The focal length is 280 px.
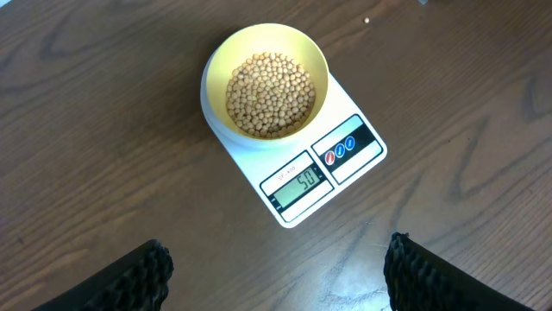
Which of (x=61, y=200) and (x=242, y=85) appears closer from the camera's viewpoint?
(x=242, y=85)

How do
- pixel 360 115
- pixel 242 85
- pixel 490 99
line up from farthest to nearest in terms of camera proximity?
pixel 490 99
pixel 360 115
pixel 242 85

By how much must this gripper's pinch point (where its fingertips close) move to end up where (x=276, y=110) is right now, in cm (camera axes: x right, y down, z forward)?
(-0.1, -8.2, 20.3)

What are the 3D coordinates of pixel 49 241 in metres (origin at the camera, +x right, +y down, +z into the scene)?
(-0.272, 0.102, 0.330)

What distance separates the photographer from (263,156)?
0.317m

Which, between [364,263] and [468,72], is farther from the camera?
[468,72]

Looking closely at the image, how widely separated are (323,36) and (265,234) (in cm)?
26.1

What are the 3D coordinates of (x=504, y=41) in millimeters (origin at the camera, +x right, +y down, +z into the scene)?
(294, -148, 360)

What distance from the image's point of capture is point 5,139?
352 millimetres

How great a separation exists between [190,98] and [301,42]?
0.159 metres

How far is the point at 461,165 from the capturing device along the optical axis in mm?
335

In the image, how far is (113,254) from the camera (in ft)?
1.070

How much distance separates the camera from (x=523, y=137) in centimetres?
33.9

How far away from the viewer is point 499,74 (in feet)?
1.157

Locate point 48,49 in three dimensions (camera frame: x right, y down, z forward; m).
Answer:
(-0.308, -0.143, 0.372)

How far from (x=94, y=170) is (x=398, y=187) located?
1.213ft

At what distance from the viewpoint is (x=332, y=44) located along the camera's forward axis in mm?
363

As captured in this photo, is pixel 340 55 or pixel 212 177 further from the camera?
pixel 340 55

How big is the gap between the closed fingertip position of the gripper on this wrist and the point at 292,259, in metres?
0.242

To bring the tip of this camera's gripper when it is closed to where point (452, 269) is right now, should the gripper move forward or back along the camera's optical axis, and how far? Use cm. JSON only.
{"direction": "back", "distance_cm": 2.4}

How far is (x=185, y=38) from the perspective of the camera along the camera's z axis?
0.370 metres

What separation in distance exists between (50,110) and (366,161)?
402mm

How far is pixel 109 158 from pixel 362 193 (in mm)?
313

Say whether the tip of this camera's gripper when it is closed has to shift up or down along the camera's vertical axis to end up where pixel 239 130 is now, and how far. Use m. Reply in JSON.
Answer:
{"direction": "up", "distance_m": 0.060}

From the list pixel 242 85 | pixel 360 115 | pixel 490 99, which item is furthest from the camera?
pixel 490 99

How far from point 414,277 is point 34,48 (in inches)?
19.78

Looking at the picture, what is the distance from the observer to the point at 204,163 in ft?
1.121
